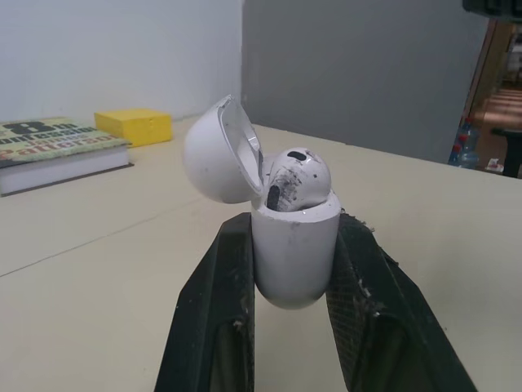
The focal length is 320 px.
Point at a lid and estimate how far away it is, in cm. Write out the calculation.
Location: (222, 153)
Endpoints: (202, 116), (244, 201)
Size in the image = sqrt((244 - 202)**2 + (201 - 116)**2) = 95 px
True size ~ 2.1 cm
Depth = focal length * true size / size in the image = 320 * 2.1 / 95 = 7.1 cm
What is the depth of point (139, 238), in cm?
29.0
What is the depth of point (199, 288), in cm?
6.3
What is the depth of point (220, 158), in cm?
6.7
